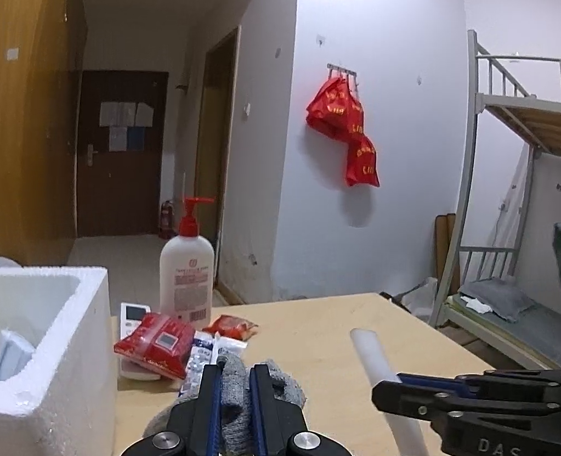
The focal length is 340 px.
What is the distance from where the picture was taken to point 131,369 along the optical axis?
12.94 inches

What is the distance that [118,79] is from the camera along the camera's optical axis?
3399 mm

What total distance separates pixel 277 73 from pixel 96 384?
72.21 inches

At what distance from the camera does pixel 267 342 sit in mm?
477

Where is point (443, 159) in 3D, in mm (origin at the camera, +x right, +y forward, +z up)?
(1217, 2290, 544)

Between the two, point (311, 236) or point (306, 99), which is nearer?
point (306, 99)

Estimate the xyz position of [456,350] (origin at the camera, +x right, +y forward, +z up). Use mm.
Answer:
(323, 518, -201)

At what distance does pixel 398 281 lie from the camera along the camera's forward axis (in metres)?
2.315

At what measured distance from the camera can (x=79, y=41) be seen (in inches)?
101.07

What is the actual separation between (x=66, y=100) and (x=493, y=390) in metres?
3.166

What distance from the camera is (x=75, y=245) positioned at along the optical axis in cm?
321.7

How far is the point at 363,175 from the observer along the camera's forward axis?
1.846 metres

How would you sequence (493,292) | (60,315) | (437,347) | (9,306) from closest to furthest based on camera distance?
(60,315)
(9,306)
(437,347)
(493,292)

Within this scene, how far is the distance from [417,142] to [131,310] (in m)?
2.138

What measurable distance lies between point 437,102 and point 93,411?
2.577 metres

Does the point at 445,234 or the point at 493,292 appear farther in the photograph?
the point at 445,234

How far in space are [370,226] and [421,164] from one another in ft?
2.035

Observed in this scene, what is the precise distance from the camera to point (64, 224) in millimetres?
2585

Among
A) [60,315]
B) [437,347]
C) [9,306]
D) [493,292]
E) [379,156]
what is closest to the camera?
[60,315]

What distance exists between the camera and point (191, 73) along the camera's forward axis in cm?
335.7

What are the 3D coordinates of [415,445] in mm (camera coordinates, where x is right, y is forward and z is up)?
(90, 166, -128)

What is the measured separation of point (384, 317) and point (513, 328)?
115.4 centimetres

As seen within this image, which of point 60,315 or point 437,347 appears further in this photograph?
point 437,347
